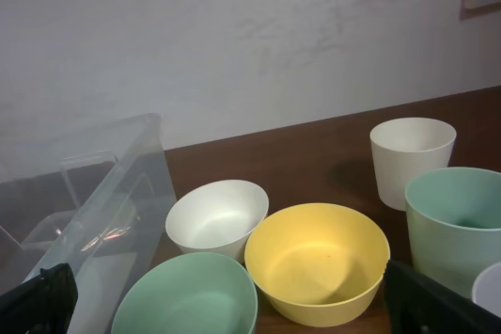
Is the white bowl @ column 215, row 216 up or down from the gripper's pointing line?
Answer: down
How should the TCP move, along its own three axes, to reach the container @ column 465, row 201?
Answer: right by 20.6 centimeters, down by 6.1 centimeters, forward by 15.1 centimeters
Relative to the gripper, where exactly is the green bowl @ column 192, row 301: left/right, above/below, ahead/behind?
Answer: left by 3.0 centimeters, down by 17.0 centimeters, forward by 14.4 centimeters
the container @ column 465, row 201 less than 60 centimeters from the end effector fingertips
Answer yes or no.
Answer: yes
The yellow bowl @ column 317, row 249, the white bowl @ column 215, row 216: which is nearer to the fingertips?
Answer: the yellow bowl
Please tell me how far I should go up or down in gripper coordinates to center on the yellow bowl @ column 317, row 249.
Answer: down by 13.7 centimeters
